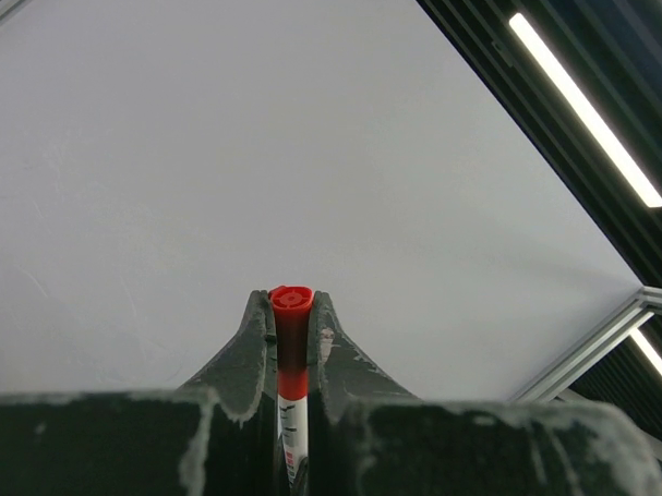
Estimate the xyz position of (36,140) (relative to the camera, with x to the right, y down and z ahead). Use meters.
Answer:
(-0.463, -0.170, 0.706)

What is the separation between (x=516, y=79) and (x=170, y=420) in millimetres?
2875

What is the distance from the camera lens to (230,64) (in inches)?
28.73

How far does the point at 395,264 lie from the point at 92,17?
616mm

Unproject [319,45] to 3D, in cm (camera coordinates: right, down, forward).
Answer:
(-2.0, -32.1, 74.2)

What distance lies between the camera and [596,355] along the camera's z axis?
0.803 m

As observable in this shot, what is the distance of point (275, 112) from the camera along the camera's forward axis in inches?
29.11

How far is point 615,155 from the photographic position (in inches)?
91.28

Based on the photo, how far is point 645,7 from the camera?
181.6cm

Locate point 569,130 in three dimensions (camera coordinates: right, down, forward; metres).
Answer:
(1.213, -0.601, 2.462)

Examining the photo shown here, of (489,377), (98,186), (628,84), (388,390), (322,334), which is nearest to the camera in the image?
(388,390)

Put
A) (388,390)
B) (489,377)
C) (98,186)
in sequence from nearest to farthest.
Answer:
(388,390) < (98,186) < (489,377)

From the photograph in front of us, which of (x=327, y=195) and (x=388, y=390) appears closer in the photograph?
(x=388, y=390)

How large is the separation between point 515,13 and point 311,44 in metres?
2.004

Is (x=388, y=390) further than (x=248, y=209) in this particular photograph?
No

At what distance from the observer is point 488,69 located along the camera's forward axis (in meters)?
2.700

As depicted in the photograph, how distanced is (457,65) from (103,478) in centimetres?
82.6

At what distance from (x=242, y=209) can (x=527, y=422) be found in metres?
0.729

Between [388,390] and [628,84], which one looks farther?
[628,84]

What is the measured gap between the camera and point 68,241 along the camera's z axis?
2.356 feet

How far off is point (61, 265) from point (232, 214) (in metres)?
0.284

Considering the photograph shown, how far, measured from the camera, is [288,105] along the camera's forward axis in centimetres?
74.1

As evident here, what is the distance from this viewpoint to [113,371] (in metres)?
0.734
